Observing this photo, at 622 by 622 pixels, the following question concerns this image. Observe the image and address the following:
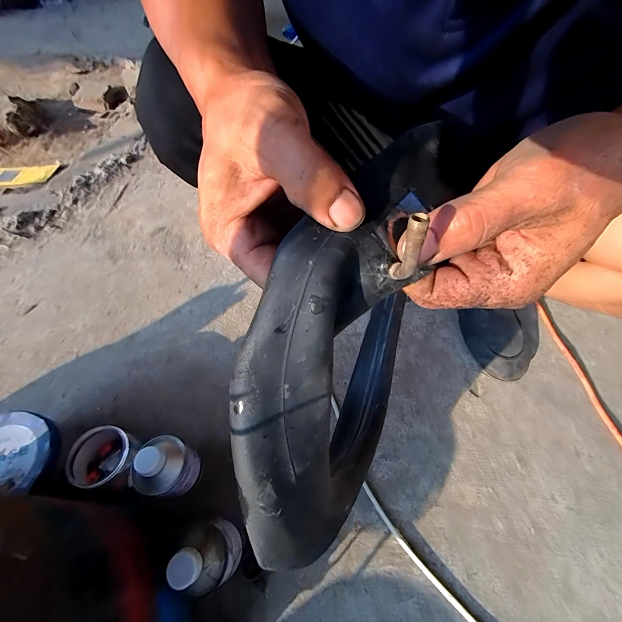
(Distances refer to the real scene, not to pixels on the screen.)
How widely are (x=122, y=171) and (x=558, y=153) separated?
968mm

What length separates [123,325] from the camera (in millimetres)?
566

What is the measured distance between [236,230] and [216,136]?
0.045 m

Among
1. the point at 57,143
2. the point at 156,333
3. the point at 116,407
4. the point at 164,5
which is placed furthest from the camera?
the point at 57,143

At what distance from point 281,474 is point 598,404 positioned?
573 mm

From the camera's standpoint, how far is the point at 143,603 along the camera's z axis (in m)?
0.270

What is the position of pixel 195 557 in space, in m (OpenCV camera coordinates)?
(-0.114, 0.243, 0.301)

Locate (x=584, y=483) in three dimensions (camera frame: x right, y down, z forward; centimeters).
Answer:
(37.7, 23.7, 42.0)

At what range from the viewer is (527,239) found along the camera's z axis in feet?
0.448

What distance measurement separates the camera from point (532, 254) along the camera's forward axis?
13.6cm

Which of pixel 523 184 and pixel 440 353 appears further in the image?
pixel 440 353

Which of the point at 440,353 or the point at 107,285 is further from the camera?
the point at 107,285

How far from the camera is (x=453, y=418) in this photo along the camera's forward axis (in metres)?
0.476

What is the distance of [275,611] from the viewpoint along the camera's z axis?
0.354 m

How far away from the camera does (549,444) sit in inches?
17.67

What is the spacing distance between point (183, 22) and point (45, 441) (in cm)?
45.7

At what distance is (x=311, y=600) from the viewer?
36.0 cm

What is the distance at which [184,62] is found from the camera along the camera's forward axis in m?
0.183

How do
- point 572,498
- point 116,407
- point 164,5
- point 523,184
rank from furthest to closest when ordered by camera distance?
point 116,407, point 572,498, point 164,5, point 523,184

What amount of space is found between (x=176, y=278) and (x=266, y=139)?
573 millimetres

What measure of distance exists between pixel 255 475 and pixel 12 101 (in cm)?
147.9

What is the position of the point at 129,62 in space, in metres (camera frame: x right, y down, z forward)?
(-0.765, -1.046, 1.286)

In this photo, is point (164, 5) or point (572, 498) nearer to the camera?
point (164, 5)
